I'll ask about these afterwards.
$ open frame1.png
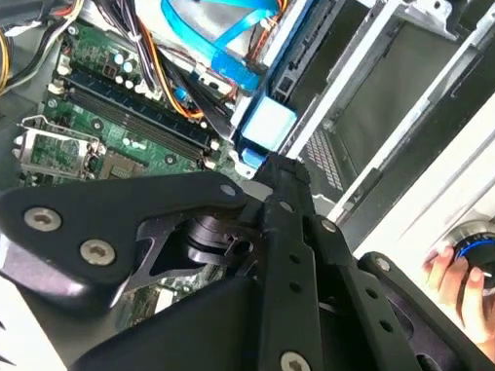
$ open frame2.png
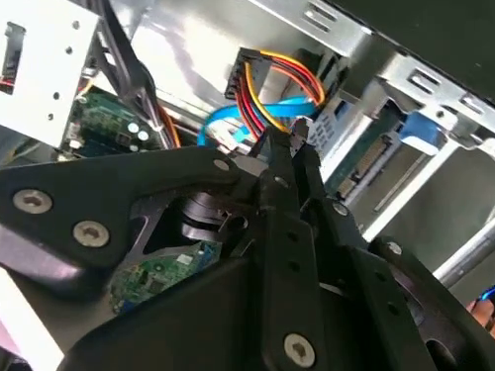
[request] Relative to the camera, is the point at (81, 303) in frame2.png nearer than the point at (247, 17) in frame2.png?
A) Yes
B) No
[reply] A) Yes
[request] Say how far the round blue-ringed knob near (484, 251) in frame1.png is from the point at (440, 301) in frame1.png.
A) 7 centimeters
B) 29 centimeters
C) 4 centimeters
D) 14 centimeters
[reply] A) 7 centimeters
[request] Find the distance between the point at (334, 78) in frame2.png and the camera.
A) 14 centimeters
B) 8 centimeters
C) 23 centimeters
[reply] C) 23 centimeters
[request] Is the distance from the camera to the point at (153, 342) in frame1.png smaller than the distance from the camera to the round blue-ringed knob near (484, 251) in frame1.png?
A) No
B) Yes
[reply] B) Yes
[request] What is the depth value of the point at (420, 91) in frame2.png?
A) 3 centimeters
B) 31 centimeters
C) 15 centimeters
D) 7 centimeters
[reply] C) 15 centimeters
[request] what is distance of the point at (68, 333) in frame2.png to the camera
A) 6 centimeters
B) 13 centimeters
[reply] A) 6 centimeters
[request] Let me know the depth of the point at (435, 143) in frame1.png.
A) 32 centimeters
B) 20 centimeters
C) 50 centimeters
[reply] B) 20 centimeters
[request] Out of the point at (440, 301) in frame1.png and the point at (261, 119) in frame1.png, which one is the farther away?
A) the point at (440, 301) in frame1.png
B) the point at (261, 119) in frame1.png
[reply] A) the point at (440, 301) in frame1.png
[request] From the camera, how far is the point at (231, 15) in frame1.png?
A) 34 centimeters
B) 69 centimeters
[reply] A) 34 centimeters
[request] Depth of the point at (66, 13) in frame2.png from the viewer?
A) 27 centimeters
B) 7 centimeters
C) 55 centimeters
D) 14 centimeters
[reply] D) 14 centimeters
